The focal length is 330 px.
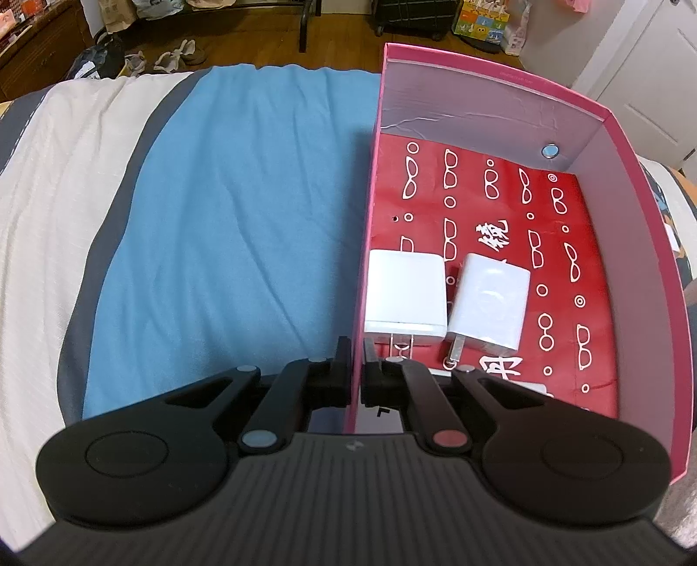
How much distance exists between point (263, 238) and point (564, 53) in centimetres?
148.0

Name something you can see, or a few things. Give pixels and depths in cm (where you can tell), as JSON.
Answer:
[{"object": "box", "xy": [644, 227]}, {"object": "blue cloth", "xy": [235, 227], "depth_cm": 23.9}, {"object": "chargers", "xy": [407, 296], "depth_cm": 18.2}]

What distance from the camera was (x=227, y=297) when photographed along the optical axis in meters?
0.217

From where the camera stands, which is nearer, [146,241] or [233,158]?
[146,241]

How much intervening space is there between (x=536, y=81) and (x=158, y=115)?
0.368 meters

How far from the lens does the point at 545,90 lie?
0.194 metres

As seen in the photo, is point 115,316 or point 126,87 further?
point 126,87

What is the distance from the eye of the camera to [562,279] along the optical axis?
0.219m

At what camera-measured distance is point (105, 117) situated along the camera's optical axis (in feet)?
0.913

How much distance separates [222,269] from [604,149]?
1.084ft

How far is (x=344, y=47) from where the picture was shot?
107.1cm

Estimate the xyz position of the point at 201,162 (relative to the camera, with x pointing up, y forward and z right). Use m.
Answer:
(0.098, 0.262, -0.134)

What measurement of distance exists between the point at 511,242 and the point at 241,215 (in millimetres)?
214

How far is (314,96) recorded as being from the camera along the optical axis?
308 millimetres

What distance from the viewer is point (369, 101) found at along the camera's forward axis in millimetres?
310

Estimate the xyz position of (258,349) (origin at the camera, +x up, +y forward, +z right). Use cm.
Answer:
(-5.3, 20.6, -6.1)

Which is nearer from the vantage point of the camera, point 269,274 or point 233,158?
point 269,274

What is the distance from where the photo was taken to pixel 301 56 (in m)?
1.019
